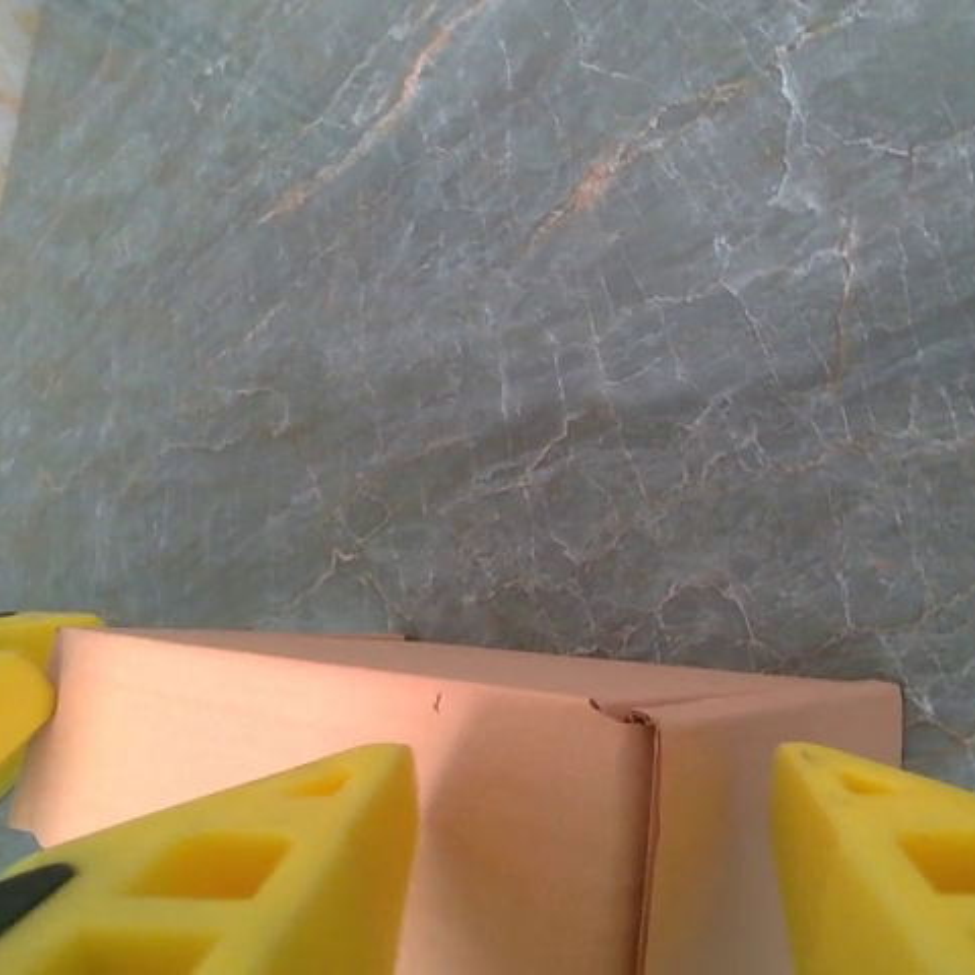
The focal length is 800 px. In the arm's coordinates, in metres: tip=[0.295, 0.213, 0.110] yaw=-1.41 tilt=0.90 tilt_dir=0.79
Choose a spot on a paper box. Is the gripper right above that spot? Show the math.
Paper box: pixel (594, 791)
Spot straight below the gripper: (594, 779)
Gap right in the image ≈ 0.004 m
Gap up in the image ≈ 0.000 m
Image right, in the arm's axes = (cos(yaw), sin(yaw)) = (cos(-1.41), sin(-1.41)) = (0.160, -0.987)
Image up, in the arm's axes = (-sin(yaw), cos(yaw)) = (0.987, 0.160)
Move = gap right × image right + gap up × image up = 0.004 × (0.160, -0.987) + 0.000 × (0.987, 0.160) = (0.001, -0.004) m
New position = tip + move = (0.295, 0.213) + (0.001, -0.004) = (0.296, 0.209) m
Distance to move = √(0.001² + (-0.004)²) = 0.004 m
Lined up (within 0.02 m)? 0.004 < 0.02, so yes
